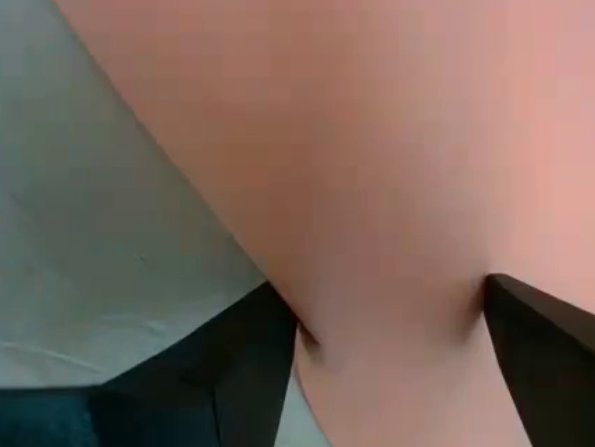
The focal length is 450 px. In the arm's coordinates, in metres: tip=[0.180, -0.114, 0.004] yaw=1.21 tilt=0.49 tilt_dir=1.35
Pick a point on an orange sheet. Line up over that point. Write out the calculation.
Orange sheet: pixel (433, 126)
Going straight down, the gripper lands at: (388, 285)
Error right in the picture ≈ 0.010 m
Error up in the picture ≈ 0.039 m
Picture right, in the arm's axes = (cos(yaw), sin(yaw)) = (cos(1.21), sin(1.21)) = (0.353, 0.936)
Picture up, in the arm's axes = (-sin(yaw), cos(yaw)) = (-0.936, 0.353)
Move = error right × picture right + error up × picture up = 0.010 × (0.353, 0.936) + 0.039 × (-0.936, 0.353) = (-0.033, 0.023) m
Target = tip + move = (0.180, -0.114) + (-0.033, 0.023) = (0.147, -0.091) m
Length of the move = √((-0.033)² + 0.023²) = 0.040 m
Lined up before the move (within 0.02 m)? 0.040 ≥ 0.02, so no
